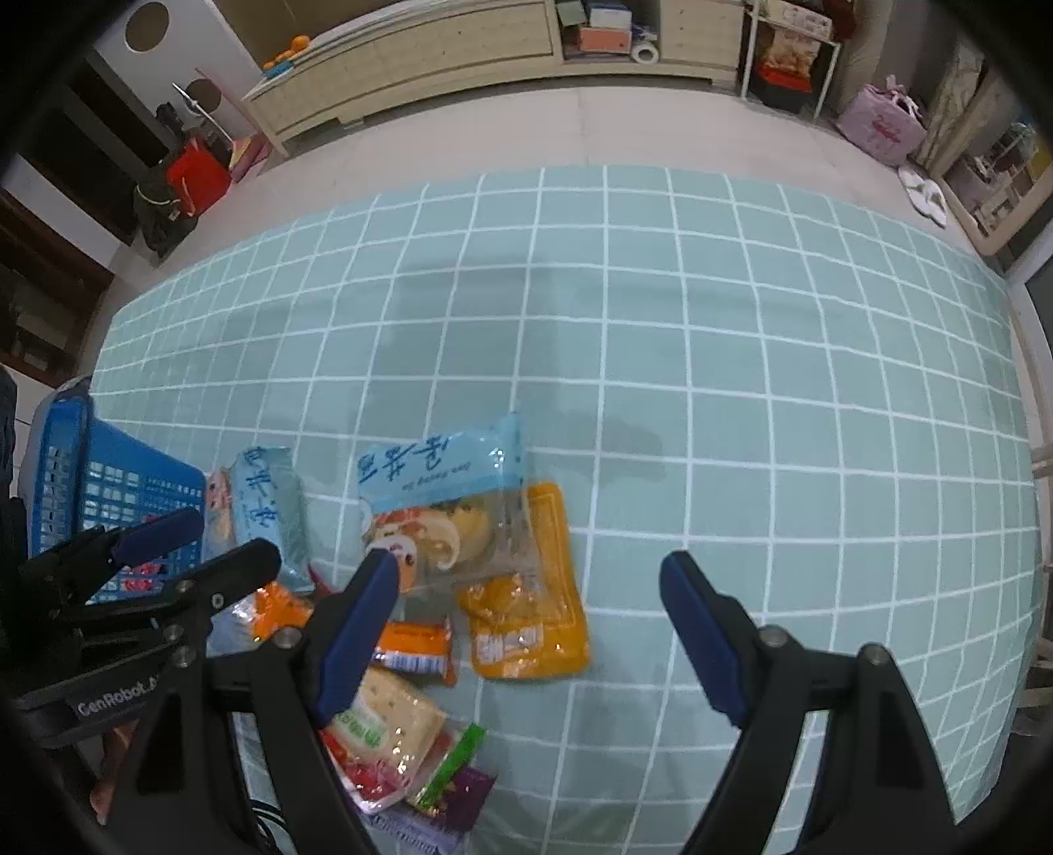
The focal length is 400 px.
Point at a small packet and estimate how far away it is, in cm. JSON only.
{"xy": [444, 497], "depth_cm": 16.3}
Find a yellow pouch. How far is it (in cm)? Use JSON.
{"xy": [528, 625], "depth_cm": 16.9}
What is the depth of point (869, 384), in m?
0.172
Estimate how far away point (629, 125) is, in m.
0.810
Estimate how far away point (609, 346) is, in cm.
20.3
